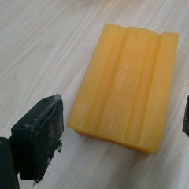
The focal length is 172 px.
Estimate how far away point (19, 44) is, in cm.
21.0
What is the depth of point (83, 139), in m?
0.155
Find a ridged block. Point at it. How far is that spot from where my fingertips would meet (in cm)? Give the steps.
Where the fingertips would meet: at (123, 105), depth ≈ 11.4 cm
Ridged block: at (124, 84), depth ≈ 13.8 cm
Ahead = object depth - fingertip depth = 13.8 - 11.4 = 2.4 cm
Right of the fingertips ≈ 0.3 cm
Down from the fingertips ≈ -1.5 cm
Total distance = √(ahead² + right² + down²) = √(2.4² + 0.3² + (-1.5)²) = 2.8 cm
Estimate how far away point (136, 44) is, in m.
0.153
